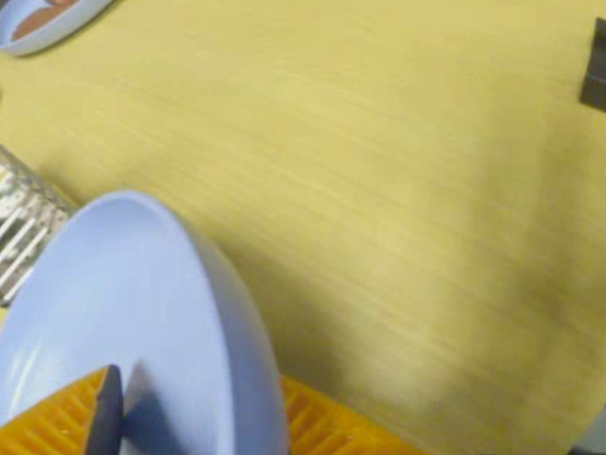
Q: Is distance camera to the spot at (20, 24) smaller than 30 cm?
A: nope
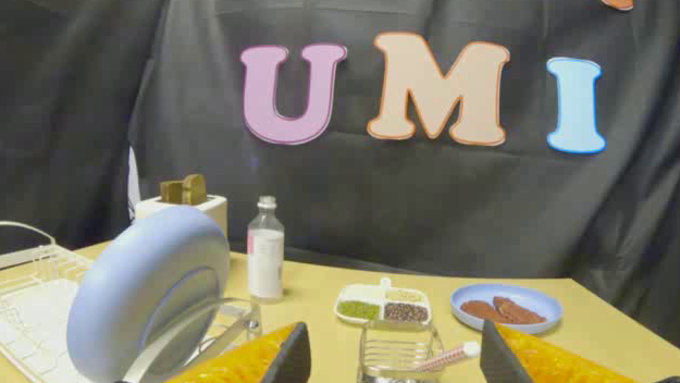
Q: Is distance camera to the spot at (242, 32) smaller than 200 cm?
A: yep
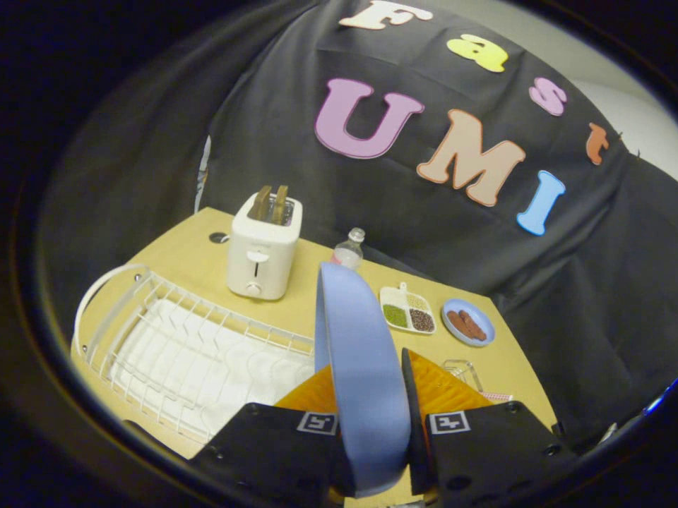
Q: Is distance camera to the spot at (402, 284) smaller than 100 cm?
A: yep
